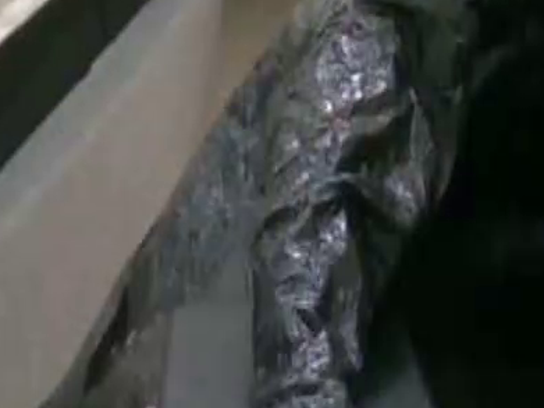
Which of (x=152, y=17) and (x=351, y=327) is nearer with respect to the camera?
(x=351, y=327)

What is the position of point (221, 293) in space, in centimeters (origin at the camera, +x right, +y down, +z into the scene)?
(-0.9, 1.2, 12.2)

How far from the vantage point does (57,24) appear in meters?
0.556

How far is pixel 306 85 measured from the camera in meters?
0.123

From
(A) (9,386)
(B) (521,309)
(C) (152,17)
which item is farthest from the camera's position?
(C) (152,17)

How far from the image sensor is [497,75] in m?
0.153

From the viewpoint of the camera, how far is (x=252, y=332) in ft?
0.358

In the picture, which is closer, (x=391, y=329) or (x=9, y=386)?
(x=391, y=329)

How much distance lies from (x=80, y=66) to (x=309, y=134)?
524 mm

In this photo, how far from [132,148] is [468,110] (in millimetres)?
548

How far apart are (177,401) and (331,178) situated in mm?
37

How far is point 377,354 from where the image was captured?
0.360ft

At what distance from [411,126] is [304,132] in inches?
0.80

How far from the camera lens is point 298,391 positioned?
9.8cm

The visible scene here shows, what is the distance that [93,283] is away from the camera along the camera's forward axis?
625mm

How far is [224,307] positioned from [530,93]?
0.089 metres

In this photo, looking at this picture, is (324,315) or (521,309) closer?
(324,315)

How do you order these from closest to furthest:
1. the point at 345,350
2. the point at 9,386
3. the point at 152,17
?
the point at 345,350 → the point at 9,386 → the point at 152,17

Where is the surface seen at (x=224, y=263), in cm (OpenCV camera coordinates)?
(-0.9, 0.8, 12.6)

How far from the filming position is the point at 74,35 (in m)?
0.588

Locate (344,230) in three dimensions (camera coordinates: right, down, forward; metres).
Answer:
(0.011, 0.003, 0.110)

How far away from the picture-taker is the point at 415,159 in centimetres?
12.3

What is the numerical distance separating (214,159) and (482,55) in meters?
0.056
